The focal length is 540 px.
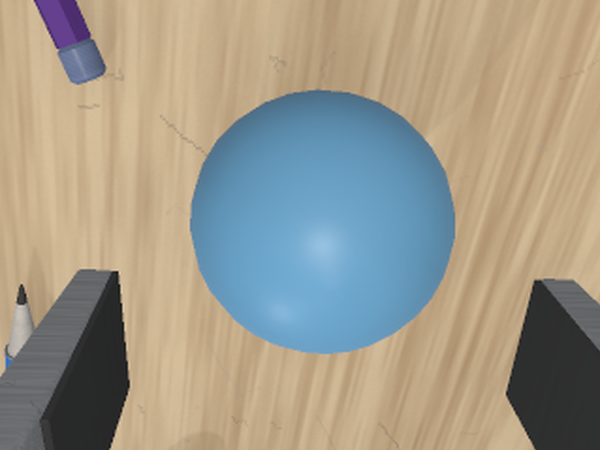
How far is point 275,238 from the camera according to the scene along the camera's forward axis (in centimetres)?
9.3

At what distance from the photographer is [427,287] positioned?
105mm

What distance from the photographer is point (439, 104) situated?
0.456 ft

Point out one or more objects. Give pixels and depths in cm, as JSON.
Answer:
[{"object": "ball", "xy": [322, 221], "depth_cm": 9.2}]

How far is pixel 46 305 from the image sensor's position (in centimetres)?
16.1

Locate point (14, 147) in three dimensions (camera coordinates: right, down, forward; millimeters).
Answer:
(-76, -20, 137)

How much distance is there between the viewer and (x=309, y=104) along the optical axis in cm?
10.3

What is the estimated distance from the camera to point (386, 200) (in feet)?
0.310

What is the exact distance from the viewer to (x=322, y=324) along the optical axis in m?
0.099

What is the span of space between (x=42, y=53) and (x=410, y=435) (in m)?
0.168

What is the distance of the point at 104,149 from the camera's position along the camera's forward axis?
5.46 inches

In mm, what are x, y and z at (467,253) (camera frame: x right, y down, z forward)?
(48, 8, 161)
